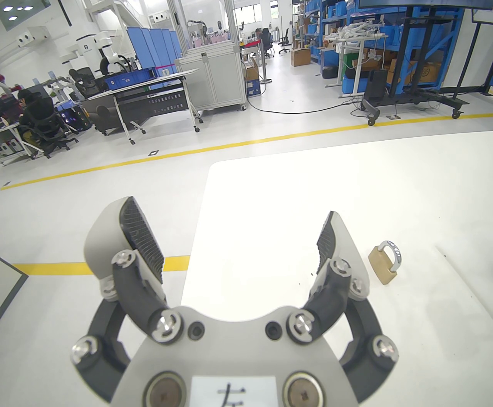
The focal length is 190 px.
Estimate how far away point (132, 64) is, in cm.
333.5
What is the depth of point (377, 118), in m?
2.091
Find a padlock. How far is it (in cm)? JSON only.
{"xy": [383, 262], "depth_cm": 24.5}
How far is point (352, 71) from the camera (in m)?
2.592
